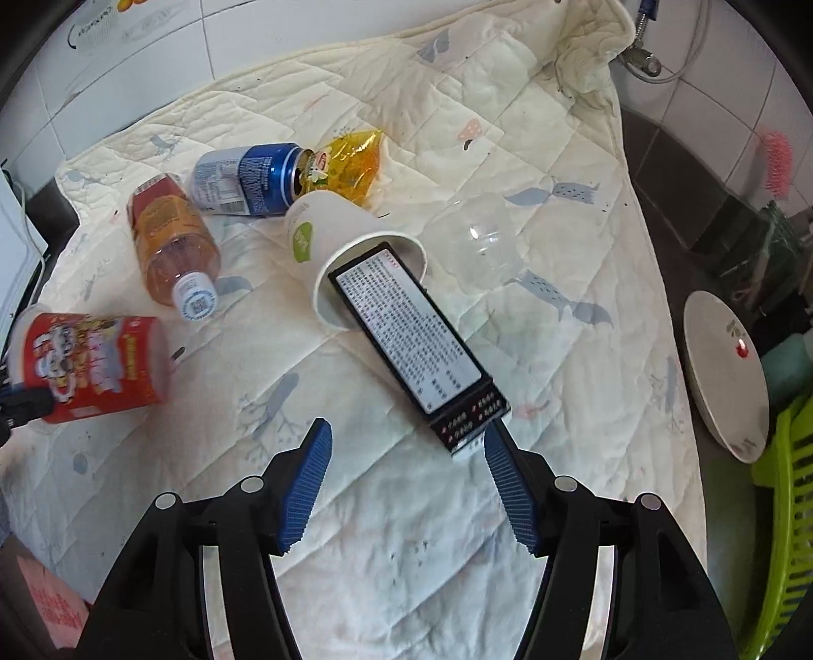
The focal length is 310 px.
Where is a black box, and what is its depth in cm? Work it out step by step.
Location: (412, 351)
Edges: (388, 368), (450, 324)
Apparent size = sqrt((450 - 388)**2 + (368 - 324)**2) = 76 px
True size ~ 4.2 cm
Depth = focal length * true size / apparent size = 310 * 4.2 / 76 = 17.1 cm
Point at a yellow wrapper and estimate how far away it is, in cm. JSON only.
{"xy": [351, 158], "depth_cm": 23.1}
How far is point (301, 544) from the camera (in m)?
0.136
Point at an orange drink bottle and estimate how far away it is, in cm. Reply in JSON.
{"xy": [170, 244], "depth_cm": 15.9}
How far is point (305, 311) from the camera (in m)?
0.204
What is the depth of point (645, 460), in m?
0.158
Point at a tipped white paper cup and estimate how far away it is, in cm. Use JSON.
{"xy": [336, 244], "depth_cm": 14.3}
